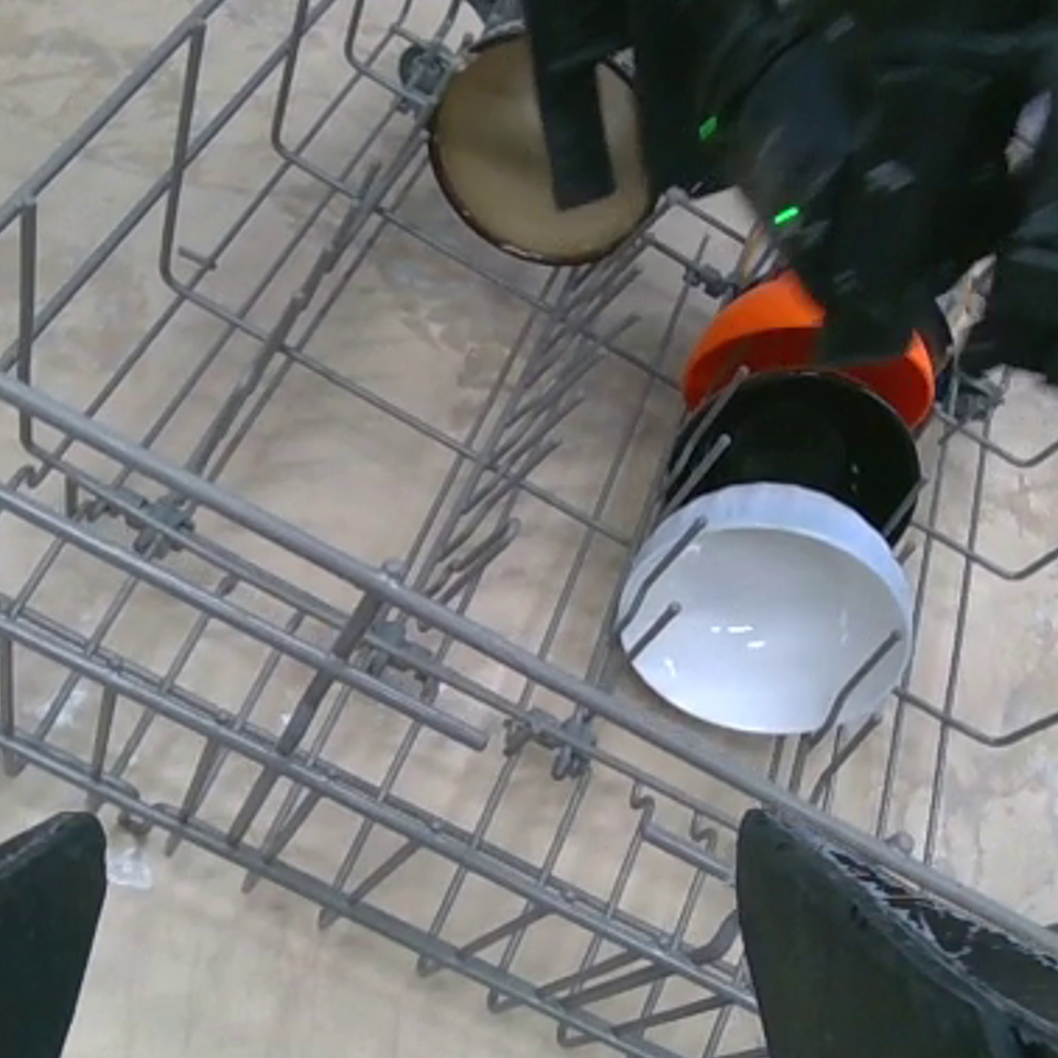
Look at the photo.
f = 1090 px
How wide is the white bowl at (790,591), so I know how far to open the claw?
Best guess: 0.113 meters.
Depth reading at the orange bowl at (765,331)?
0.471 meters.
